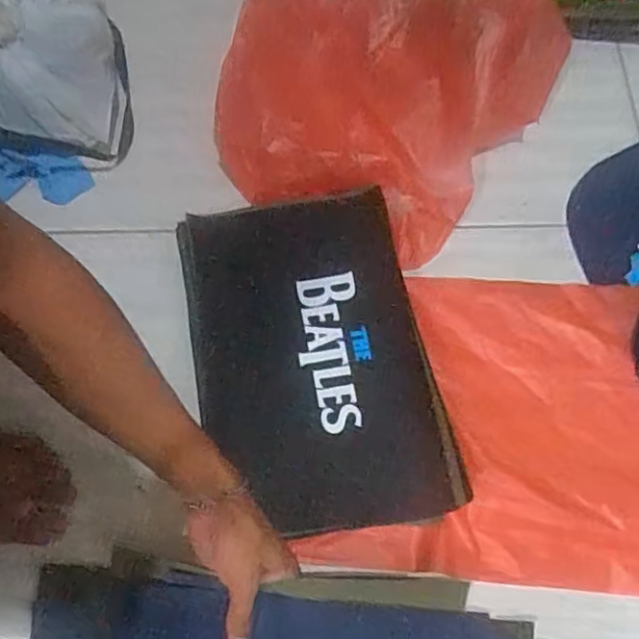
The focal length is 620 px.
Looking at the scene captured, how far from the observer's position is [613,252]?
0.675m

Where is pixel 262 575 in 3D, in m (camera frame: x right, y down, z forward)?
(-0.044, 0.195, 0.466)

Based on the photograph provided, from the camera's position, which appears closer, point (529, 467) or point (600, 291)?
point (529, 467)

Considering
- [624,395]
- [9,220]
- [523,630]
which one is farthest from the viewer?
[624,395]

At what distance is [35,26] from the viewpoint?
0.643m

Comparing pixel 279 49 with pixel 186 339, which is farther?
pixel 279 49

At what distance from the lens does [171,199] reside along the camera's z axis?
27.22 inches

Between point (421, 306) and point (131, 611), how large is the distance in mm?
391

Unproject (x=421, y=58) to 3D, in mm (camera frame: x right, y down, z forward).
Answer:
(104, -272, 676)

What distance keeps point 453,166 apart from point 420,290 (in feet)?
0.418

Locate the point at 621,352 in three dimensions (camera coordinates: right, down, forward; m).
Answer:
(0.286, 0.033, 0.628)

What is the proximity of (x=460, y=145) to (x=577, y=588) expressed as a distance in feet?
1.384

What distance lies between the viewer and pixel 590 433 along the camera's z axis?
584mm

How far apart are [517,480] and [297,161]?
14.25 inches

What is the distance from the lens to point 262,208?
67.1 cm

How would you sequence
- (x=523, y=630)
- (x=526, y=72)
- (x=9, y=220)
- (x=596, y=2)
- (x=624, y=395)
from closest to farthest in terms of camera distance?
(x=9, y=220) < (x=523, y=630) < (x=624, y=395) < (x=526, y=72) < (x=596, y=2)

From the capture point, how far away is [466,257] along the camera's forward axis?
66.6 centimetres

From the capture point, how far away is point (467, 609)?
520mm

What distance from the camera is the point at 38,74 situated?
2.084ft

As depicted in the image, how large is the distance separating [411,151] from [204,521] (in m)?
0.424

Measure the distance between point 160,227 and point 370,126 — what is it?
0.251 m

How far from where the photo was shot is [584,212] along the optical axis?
696mm

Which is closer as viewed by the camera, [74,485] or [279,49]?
[74,485]
